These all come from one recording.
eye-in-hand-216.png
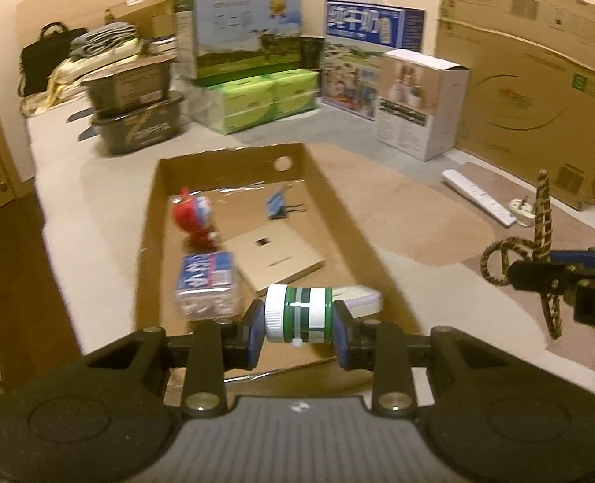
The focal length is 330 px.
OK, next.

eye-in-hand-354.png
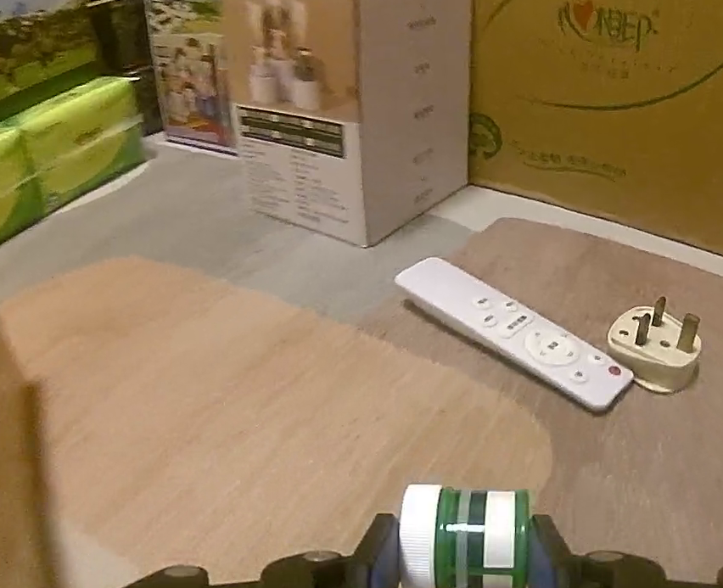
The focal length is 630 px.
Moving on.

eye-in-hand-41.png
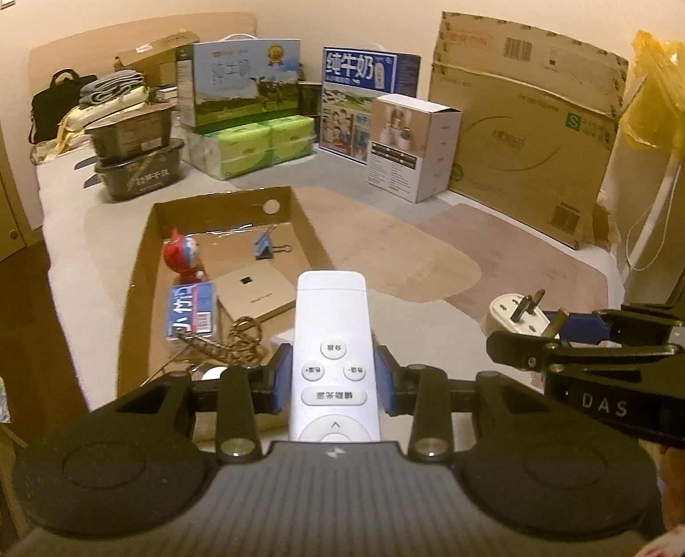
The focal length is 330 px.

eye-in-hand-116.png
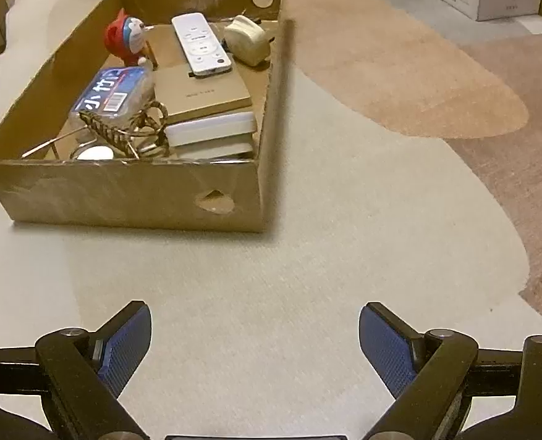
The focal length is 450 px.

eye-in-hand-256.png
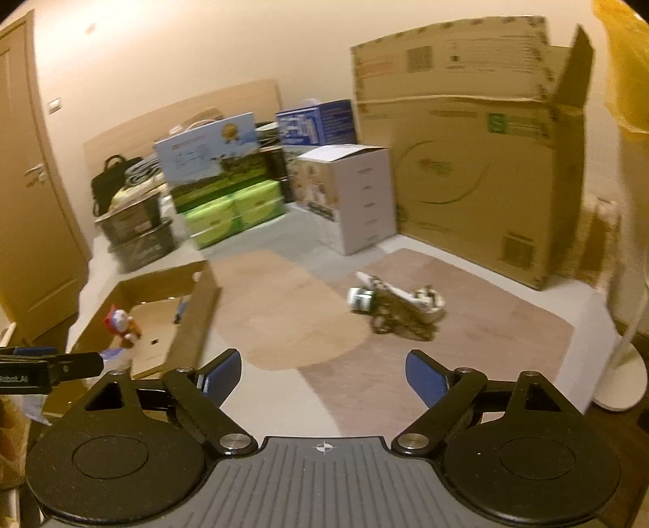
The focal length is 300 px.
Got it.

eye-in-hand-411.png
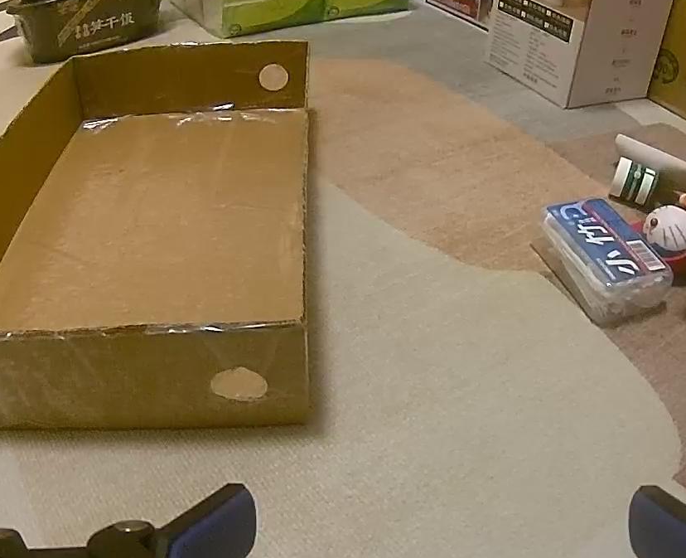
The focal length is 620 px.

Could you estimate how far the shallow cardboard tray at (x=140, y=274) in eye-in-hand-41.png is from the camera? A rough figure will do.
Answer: Estimated at 12 inches.
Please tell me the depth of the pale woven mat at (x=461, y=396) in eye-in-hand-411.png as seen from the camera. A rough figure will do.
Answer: About 12 inches from the camera.
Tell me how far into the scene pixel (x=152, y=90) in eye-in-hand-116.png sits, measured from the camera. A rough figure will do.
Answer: It's about 17 inches away.
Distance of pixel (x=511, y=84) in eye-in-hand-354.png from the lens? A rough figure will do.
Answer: I'd estimate 18 inches.
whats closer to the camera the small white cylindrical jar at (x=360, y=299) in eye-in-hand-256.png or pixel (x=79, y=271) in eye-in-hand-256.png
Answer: The closer one is the small white cylindrical jar at (x=360, y=299) in eye-in-hand-256.png.
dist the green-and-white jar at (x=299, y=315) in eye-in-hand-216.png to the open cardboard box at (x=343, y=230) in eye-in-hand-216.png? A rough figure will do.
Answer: Approximately 9 inches.
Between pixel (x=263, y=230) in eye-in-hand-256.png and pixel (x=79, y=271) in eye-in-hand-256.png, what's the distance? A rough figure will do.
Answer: Roughly 64 inches in a straight line.
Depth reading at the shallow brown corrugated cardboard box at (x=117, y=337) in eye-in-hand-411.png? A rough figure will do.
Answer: Close to 9 inches.
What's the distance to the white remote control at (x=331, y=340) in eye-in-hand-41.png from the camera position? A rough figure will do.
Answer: I'd estimate 6 inches.
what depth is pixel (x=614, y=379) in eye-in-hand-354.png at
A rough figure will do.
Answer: Its depth is about 12 inches.
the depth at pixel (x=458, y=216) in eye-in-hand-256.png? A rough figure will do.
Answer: 18 inches or so.
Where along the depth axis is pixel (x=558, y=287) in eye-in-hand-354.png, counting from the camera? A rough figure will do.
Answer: Pixel (x=558, y=287) in eye-in-hand-354.png sits about 15 inches away.
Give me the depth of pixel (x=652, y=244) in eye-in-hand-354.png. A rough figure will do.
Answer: It's 17 inches away.
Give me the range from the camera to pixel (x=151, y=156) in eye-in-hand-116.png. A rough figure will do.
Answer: Somewhere near 15 inches.
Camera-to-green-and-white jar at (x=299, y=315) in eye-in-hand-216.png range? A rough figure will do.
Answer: It's 5 inches away.
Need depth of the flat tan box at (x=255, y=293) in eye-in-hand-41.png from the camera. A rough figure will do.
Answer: Looks like 15 inches.
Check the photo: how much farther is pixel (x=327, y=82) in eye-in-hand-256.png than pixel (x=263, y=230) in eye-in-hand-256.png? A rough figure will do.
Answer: 29 inches farther.
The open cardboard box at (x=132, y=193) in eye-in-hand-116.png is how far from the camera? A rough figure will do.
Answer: About 12 inches from the camera.
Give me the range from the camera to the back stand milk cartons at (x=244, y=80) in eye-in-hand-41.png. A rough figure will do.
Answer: That's 24 inches.
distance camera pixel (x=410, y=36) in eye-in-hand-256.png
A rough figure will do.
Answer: 14 inches, roughly.
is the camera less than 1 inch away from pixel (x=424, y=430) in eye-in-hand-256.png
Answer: No
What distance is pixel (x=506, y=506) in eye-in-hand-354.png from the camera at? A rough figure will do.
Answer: Depth: 5 inches.
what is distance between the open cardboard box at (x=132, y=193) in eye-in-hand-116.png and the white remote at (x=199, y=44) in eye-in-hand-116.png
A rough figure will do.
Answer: 9 inches or so.
